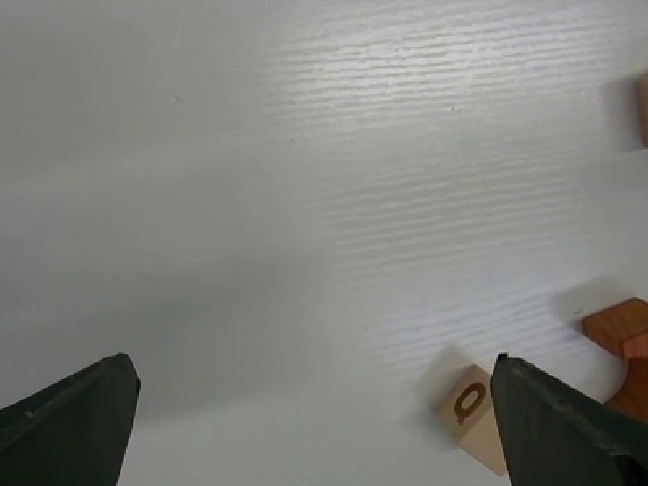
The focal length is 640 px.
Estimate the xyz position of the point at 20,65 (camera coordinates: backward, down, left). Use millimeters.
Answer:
(-220, -60, 103)

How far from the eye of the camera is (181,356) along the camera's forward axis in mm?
254

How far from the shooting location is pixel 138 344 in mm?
250

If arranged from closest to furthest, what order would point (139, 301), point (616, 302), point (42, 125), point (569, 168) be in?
1. point (42, 125)
2. point (139, 301)
3. point (569, 168)
4. point (616, 302)

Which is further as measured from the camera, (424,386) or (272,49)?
(424,386)

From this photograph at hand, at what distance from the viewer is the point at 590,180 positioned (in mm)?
271

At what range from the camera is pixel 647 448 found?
84 millimetres

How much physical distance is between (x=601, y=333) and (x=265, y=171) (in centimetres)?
16.3

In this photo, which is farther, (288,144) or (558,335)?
(558,335)

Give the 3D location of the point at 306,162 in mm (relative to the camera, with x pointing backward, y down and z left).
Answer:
(-246, -31, 7)

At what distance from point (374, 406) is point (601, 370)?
4.46 inches

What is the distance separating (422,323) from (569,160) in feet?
0.30

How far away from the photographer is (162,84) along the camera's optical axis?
23.0 centimetres

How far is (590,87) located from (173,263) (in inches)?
7.20

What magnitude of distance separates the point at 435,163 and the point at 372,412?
0.11 meters

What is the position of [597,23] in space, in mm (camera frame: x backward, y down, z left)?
(-255, -87, -109)

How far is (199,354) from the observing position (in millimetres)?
256

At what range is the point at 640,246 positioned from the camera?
0.930 ft

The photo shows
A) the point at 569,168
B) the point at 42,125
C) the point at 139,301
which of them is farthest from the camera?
the point at 569,168

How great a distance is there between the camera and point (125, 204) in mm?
237

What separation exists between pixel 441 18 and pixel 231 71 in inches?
3.21

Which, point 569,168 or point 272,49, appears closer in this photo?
point 272,49

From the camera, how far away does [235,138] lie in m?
0.24
